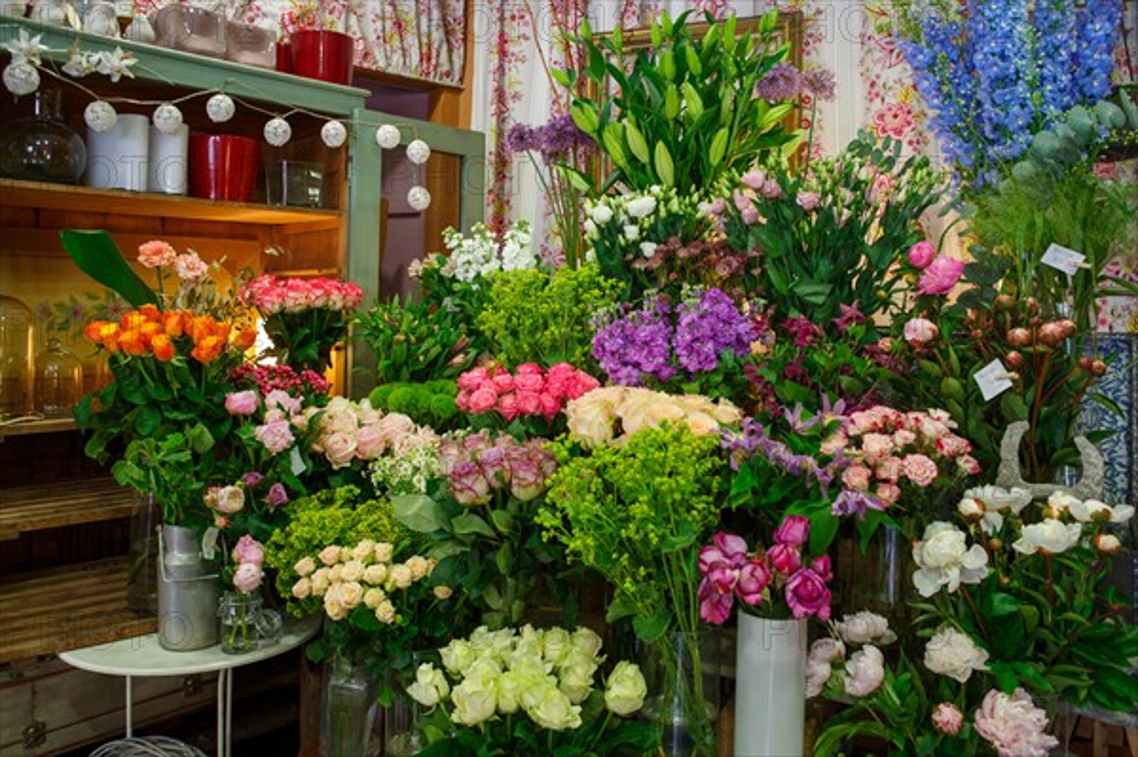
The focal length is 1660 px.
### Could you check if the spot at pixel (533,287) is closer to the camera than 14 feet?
Yes

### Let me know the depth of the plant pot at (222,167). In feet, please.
11.6 feet

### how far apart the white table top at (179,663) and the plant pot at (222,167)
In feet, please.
3.7 feet

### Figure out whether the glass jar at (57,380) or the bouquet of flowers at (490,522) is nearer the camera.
The bouquet of flowers

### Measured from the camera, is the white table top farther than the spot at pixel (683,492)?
Yes

